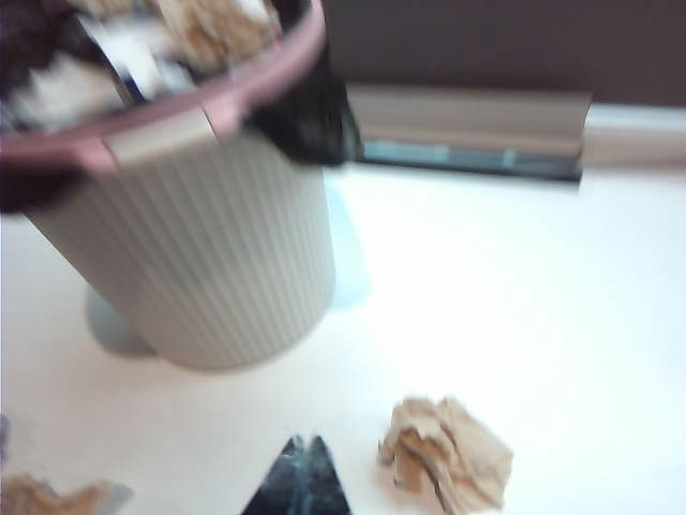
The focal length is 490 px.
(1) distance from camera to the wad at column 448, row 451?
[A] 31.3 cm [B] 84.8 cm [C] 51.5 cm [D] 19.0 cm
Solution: A
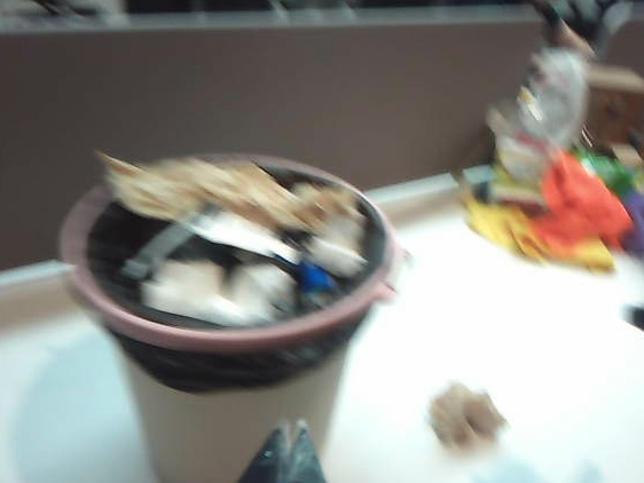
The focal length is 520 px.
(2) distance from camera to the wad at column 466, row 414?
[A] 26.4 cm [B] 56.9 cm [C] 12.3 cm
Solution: B
